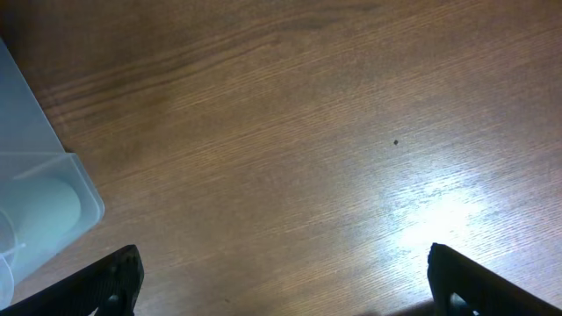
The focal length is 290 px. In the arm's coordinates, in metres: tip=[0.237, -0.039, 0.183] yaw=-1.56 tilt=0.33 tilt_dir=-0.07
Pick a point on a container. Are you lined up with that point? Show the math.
Container: pixel (35, 184)
Where the gripper would land: (274, 173)
Error right in the image ≈ -0.231 m
Error up in the image ≈ -0.012 m
Image right, in the arm's axes = (cos(yaw), sin(yaw)) = (cos(-1.56), sin(-1.56)) = (0.011, -1.000)
Image up, in the arm's axes = (-sin(yaw), cos(yaw)) = (1.000, 0.011)
Move = error right · image right + error up · image up = -0.231 · (0.011, -1.000) + (-0.012) · (1.000, 0.011) = (-0.015, 0.231) m
Target = tip + move = (0.237, -0.039) + (-0.015, 0.231) = (0.222, 0.192) m
Distance to move = √((-0.015)² + 0.231²) = 0.231 m
Lined up (within 0.02 m)? 0.231 ≥ 0.02, so no
